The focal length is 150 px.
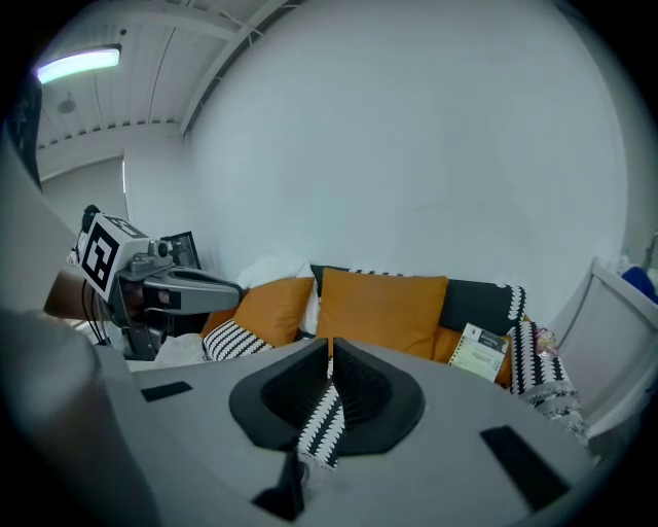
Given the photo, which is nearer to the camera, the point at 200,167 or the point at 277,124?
the point at 277,124

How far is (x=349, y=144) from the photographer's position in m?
0.603

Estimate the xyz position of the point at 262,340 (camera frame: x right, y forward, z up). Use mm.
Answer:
(-338, 692, -387)

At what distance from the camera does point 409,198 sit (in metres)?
0.554

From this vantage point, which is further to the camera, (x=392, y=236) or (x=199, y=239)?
(x=199, y=239)

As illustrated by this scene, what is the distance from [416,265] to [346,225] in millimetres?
368

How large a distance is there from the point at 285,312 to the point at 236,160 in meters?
1.298

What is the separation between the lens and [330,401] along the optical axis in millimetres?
417

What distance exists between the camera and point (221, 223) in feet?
4.999

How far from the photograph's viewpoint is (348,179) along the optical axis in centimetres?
66.2

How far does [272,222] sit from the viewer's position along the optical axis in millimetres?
1024

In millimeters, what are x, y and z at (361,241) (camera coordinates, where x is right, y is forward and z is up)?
(146, 725, 100)

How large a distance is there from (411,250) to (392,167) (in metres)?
0.354

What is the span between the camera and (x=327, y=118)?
60.3cm

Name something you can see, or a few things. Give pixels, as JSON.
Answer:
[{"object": "book", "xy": [480, 353]}]

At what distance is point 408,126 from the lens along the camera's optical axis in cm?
45.2

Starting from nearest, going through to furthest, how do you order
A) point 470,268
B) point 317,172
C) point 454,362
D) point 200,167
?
point 454,362, point 470,268, point 317,172, point 200,167

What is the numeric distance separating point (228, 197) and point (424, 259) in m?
1.658
